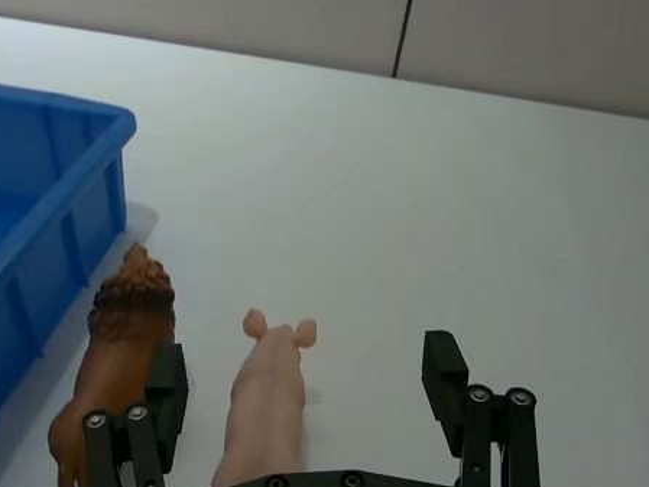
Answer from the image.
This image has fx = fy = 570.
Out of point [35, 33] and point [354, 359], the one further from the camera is point [35, 33].
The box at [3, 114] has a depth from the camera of 30cm.
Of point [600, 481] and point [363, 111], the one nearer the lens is point [600, 481].
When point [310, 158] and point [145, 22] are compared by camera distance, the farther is point [145, 22].
